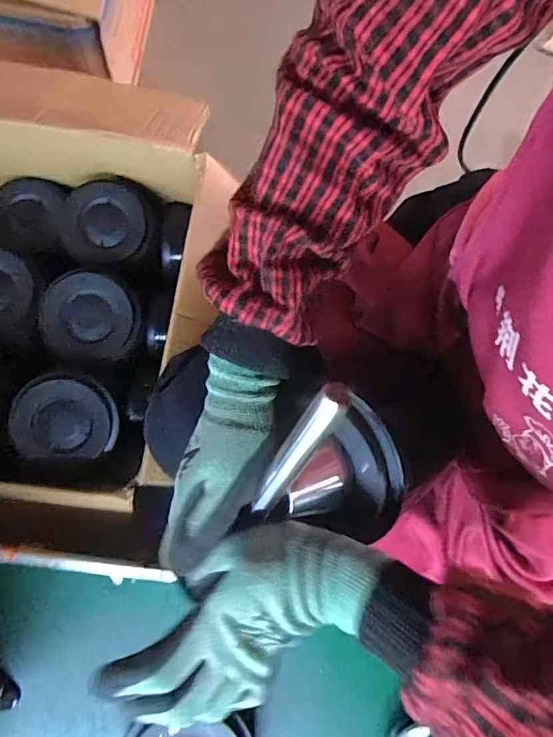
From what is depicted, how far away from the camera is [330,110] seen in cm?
27.9

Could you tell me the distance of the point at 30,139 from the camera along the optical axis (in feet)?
2.038

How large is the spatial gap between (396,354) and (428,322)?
0.040 metres

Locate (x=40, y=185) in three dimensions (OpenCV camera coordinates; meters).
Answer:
(-0.344, -0.267, 0.698)

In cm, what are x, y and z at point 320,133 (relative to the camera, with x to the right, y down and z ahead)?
(2.6, -14.0, 28.5)

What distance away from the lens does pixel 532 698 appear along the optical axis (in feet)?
0.689

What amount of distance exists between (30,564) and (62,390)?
7.51 inches

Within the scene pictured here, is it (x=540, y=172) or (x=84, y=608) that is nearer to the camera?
(x=540, y=172)

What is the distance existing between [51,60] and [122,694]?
1392 millimetres

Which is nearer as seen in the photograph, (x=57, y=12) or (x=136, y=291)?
(x=136, y=291)

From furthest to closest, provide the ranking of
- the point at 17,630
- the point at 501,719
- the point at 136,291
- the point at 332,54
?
the point at 136,291 > the point at 17,630 > the point at 332,54 > the point at 501,719

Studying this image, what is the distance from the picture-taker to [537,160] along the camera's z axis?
221 mm

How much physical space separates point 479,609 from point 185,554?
169mm

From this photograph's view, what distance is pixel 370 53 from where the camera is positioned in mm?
249

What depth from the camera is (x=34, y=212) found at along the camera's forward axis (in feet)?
2.275

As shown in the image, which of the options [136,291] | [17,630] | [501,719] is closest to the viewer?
[501,719]

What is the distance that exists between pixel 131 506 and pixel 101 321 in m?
0.240

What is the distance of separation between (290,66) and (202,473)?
0.864ft

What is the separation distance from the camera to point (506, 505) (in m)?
0.374

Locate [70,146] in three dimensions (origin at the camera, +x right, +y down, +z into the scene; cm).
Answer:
(-27.0, -29.2, 62.8)

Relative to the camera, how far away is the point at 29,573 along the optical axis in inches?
18.82

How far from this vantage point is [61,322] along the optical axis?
1.992 feet

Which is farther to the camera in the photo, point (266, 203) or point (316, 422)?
point (266, 203)
